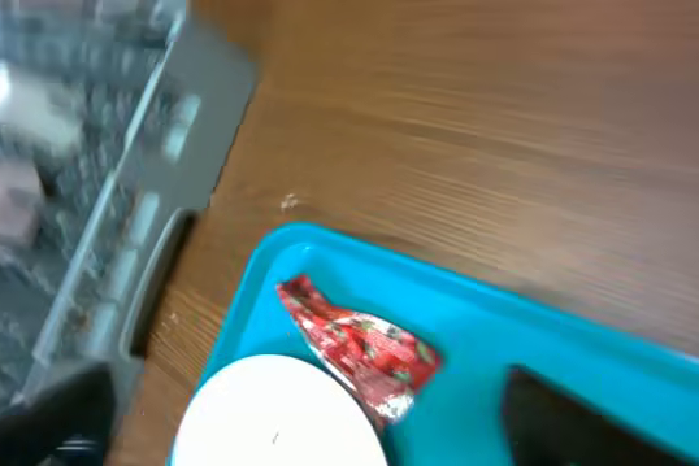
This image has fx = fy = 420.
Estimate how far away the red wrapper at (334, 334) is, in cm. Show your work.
True span ~ 12.5 cm
Edges: (277, 293), (416, 393)
Span in the image = sqrt((416 - 277)**2 + (393 - 293)**2) = 171 px
Depth = focal length * true span / span in the image = 420 * 12.5 / 171 = 30.7 cm
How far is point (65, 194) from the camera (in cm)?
49.5
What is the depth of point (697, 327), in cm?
23.6
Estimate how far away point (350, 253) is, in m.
0.338
